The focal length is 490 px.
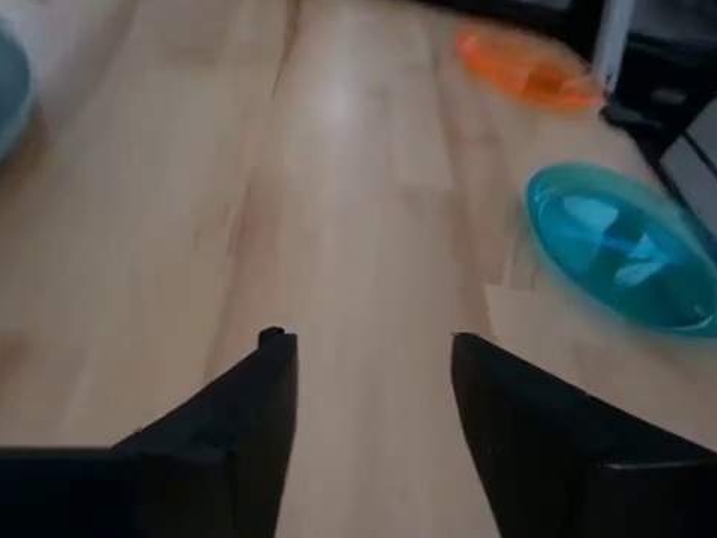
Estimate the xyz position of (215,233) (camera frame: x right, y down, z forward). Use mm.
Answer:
(-70, -17, 234)

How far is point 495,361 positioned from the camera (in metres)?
0.088

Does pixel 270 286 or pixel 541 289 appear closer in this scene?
pixel 270 286

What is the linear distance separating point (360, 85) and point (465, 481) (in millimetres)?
294

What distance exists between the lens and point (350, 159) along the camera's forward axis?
0.309 meters

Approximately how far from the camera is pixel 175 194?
24.2cm

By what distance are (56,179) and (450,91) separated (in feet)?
1.045

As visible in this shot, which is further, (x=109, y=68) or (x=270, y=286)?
(x=109, y=68)

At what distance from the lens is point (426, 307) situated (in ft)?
0.807

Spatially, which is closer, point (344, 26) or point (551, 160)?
point (551, 160)

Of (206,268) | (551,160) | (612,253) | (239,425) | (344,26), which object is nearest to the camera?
(239,425)

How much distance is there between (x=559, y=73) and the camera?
538 mm

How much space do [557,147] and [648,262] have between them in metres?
0.132

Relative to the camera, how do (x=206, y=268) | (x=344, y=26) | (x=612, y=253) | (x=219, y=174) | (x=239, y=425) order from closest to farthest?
1. (x=239, y=425)
2. (x=206, y=268)
3. (x=219, y=174)
4. (x=612, y=253)
5. (x=344, y=26)

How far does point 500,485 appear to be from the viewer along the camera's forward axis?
0.084 metres

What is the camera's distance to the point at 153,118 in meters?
0.274

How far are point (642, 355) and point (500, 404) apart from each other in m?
0.235

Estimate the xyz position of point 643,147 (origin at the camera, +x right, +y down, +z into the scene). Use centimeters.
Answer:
(27.4, -11.7, 48.0)

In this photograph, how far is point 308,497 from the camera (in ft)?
0.557

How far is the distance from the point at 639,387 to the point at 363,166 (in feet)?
0.644

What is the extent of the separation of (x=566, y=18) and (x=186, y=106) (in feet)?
1.738

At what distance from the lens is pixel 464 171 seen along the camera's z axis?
13.48 inches

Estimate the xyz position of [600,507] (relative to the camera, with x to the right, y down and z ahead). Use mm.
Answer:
(29, 28, 59)
